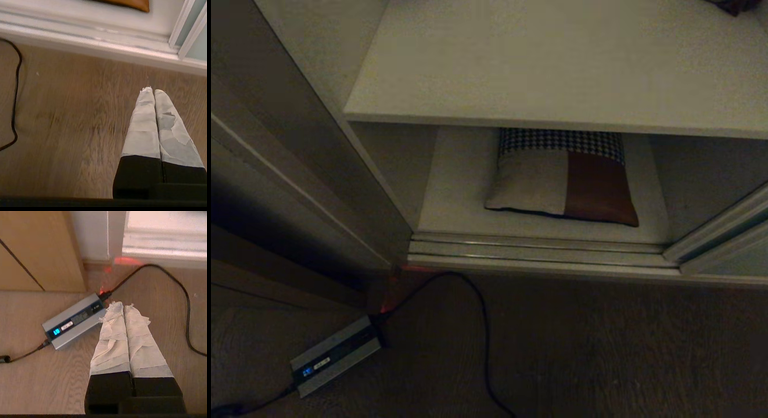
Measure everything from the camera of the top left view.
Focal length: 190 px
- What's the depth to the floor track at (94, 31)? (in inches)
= 27.0
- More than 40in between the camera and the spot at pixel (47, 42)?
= no
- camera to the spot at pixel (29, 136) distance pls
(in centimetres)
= 68.7
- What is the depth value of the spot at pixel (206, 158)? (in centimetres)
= 60.4
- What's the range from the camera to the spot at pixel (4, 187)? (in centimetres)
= 65.3
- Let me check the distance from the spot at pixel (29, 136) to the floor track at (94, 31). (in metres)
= 0.434
